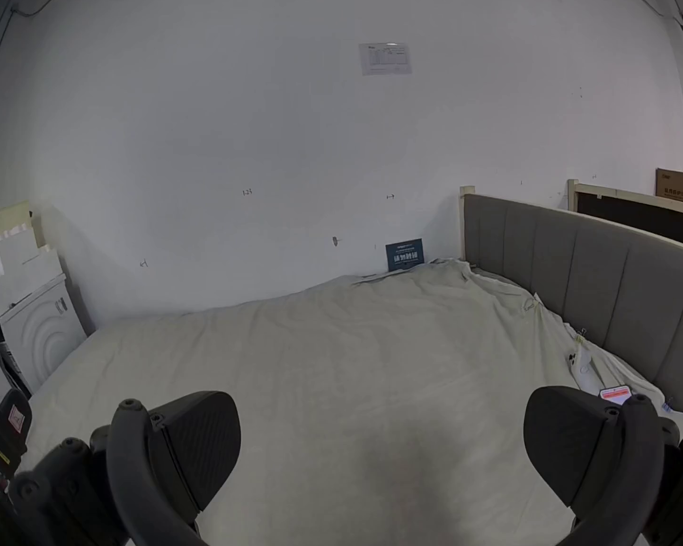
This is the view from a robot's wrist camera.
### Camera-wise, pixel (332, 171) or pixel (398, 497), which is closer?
pixel (398, 497)

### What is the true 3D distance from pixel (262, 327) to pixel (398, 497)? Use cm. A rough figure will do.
70

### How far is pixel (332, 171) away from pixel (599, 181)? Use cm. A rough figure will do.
178

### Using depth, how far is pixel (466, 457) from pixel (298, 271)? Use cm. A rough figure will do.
100

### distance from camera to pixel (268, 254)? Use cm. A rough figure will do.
117

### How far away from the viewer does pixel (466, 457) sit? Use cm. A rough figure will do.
35

